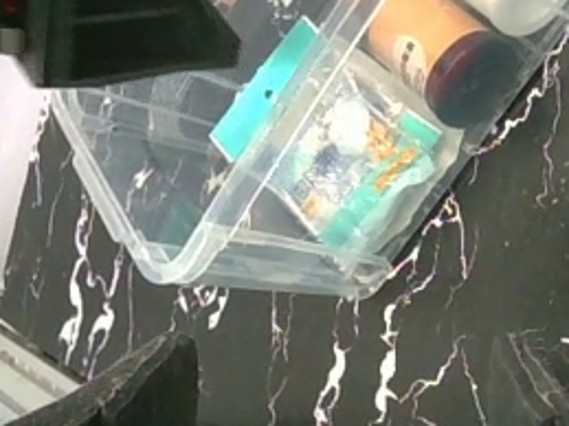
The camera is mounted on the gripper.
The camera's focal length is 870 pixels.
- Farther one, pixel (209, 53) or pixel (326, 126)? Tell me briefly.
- Pixel (326, 126), it's more distant.
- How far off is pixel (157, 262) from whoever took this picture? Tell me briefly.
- 35.8 cm from the camera.
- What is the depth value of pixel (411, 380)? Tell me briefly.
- Roughly 40.4 cm from the viewpoint.
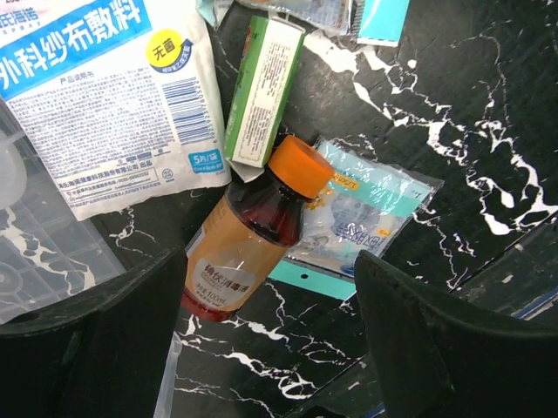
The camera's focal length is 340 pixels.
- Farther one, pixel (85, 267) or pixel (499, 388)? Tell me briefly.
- Pixel (85, 267), it's more distant.
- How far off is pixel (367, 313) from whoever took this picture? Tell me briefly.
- 12.6 cm from the camera.
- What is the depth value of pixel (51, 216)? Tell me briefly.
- Roughly 18.6 cm from the viewpoint.
